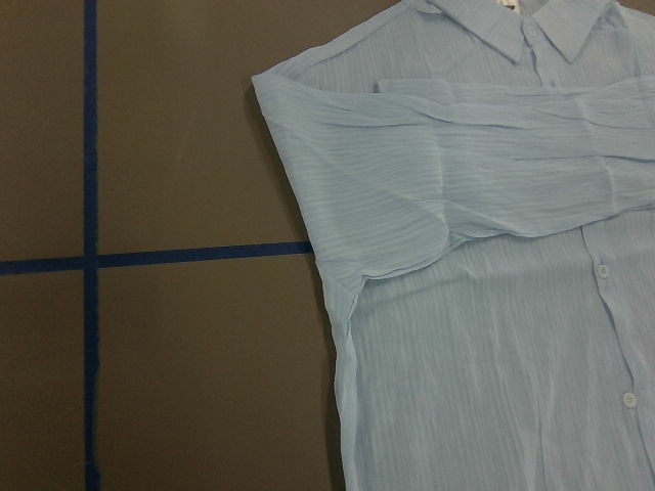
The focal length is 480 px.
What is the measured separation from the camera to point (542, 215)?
0.43m

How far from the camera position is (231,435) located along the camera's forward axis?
330 mm

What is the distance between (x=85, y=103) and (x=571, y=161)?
0.43m

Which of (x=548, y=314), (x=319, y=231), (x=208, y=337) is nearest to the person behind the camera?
(x=208, y=337)

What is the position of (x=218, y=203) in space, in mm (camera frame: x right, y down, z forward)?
(-86, -36, 375)

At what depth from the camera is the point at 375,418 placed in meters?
0.35

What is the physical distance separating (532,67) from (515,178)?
13.3 cm

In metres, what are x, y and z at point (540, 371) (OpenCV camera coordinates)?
(0.173, 0.101, 0.387)

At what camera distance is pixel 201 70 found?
40.5cm

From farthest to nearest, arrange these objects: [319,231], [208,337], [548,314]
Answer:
[548,314], [319,231], [208,337]

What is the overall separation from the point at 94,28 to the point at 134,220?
6.88 inches

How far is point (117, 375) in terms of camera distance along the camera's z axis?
32.6 cm

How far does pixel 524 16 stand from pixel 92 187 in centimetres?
44.8

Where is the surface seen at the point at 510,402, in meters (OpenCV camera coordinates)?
(0.143, 0.121, 0.374)

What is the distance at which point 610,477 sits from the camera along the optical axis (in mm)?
374

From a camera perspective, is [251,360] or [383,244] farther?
[383,244]

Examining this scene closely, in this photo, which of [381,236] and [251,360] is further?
[381,236]

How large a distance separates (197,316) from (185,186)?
0.10m

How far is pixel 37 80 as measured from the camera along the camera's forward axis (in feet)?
1.23

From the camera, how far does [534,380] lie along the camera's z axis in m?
0.38

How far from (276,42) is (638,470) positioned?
1.545 feet

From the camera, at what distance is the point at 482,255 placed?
407 millimetres
